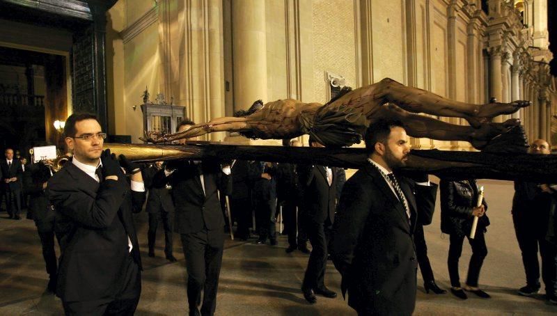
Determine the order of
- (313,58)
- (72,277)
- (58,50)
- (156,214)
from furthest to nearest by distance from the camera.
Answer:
(58,50) → (313,58) → (156,214) → (72,277)

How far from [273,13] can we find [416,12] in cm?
994

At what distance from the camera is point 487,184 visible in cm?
1504

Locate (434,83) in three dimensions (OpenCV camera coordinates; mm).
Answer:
(8121, -3906, 18703)

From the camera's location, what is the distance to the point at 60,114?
16.0m

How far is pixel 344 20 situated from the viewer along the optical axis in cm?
1311

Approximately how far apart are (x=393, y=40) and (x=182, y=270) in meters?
14.4

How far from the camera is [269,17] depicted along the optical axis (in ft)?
33.2

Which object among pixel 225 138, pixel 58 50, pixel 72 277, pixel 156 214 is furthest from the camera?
pixel 58 50

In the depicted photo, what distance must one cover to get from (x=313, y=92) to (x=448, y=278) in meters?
7.71

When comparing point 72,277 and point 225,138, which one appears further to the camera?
point 225,138

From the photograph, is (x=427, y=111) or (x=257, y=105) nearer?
(x=427, y=111)

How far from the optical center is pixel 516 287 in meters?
4.34

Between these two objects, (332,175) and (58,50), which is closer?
(332,175)

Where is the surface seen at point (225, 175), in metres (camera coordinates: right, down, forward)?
(-0.57, 0.18, 3.86)

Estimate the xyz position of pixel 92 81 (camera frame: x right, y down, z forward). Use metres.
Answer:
(-6.27, -2.57, 12.10)

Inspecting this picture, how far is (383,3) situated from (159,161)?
47.9ft

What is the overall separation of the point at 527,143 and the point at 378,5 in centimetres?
1420

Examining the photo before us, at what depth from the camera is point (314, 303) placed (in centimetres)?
391

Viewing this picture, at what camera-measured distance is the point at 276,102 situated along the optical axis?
3855 millimetres

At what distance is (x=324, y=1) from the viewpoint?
12172 mm

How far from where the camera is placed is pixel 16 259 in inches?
229

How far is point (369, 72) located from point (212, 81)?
282 inches
